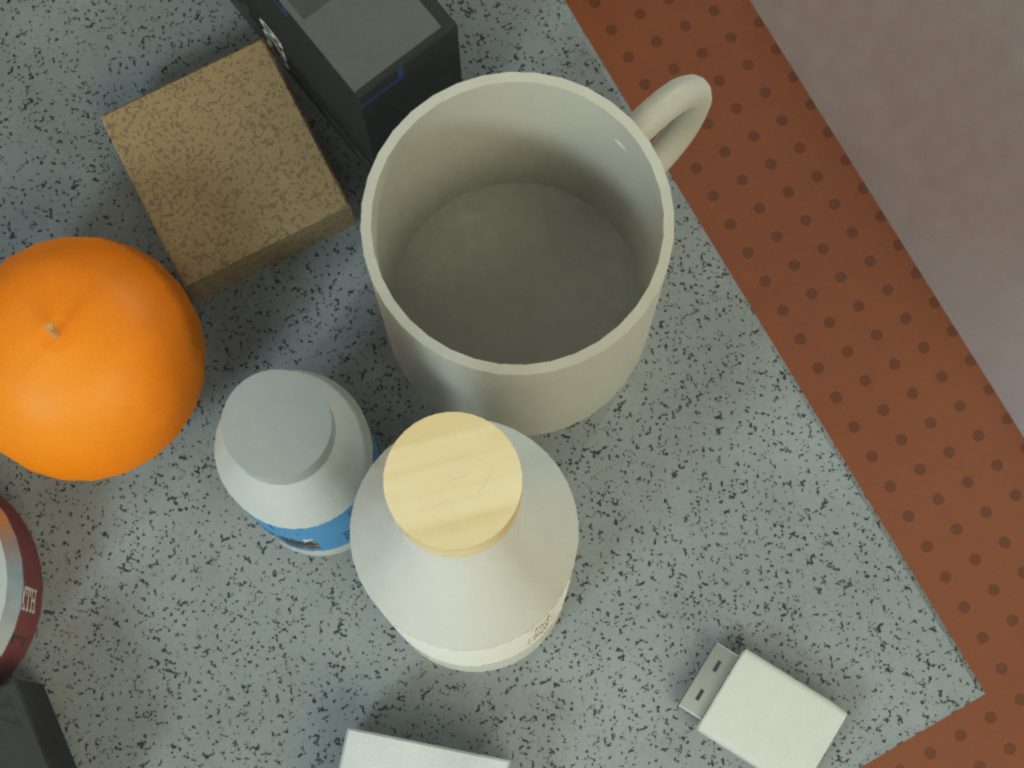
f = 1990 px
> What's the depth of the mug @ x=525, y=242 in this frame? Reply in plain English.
It's 67.3 centimeters away.
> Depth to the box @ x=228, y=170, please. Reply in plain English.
65.6 centimeters or so.
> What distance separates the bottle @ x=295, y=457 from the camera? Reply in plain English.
Depth: 53.6 centimeters.
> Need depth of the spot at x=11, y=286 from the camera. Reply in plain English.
60.6 centimeters.
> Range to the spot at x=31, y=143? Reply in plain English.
Its depth is about 68.4 centimeters.
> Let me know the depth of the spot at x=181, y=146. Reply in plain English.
It's roughly 65.8 centimeters from the lens.
